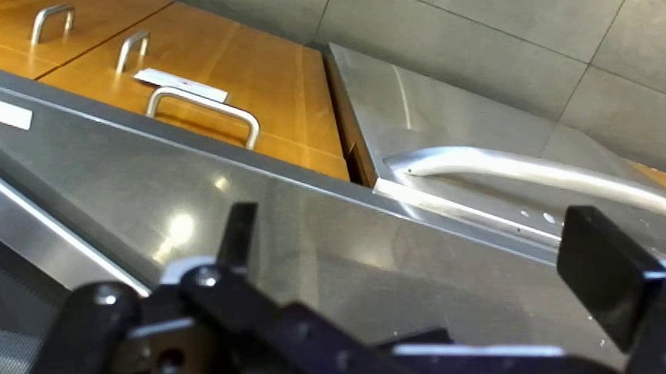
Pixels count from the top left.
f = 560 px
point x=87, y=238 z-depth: 43.4 cm
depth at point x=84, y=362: 8.9 cm
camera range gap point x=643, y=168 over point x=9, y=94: 79.4 cm
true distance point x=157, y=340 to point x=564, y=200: 57.2 cm
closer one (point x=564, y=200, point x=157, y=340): point x=157, y=340
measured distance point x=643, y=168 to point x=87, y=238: 112.0 cm
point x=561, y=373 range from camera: 9.5 cm
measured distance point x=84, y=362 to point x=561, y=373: 7.7 cm
